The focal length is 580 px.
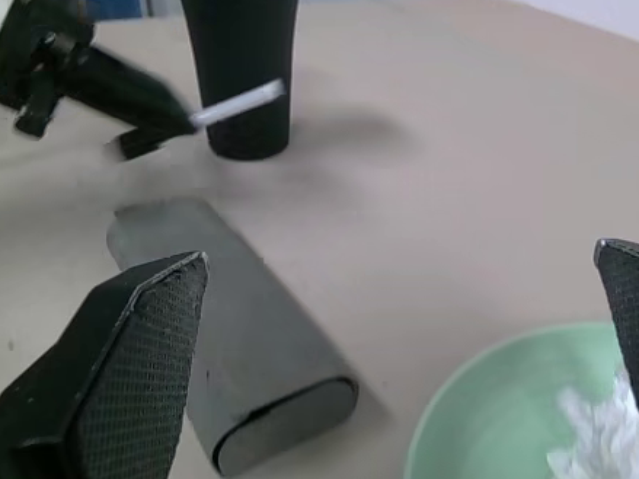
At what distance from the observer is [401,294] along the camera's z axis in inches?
11.55

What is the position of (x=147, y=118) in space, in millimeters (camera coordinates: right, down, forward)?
(-101, -71, 342)

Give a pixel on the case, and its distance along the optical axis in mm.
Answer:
[235,350], 232 mm

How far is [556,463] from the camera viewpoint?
0.20 metres

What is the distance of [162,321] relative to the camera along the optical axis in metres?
0.08

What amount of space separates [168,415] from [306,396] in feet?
0.44

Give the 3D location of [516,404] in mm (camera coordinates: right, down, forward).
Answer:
(77, 65, 222)

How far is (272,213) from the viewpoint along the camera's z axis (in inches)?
14.19

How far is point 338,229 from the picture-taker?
1.135ft

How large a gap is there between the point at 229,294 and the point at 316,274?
0.06 m

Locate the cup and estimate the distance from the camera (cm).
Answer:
(237,58), 37.5 cm

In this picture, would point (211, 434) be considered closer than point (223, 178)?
Yes

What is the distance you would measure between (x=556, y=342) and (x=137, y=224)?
0.704ft

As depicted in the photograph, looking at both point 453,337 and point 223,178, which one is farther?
point 223,178

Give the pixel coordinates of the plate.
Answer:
(486, 469)

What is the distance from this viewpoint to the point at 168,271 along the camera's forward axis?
87 millimetres

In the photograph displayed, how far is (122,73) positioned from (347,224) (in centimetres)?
15.4

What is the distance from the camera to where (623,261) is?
0.09 m

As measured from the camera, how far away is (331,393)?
220mm

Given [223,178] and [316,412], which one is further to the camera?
[223,178]
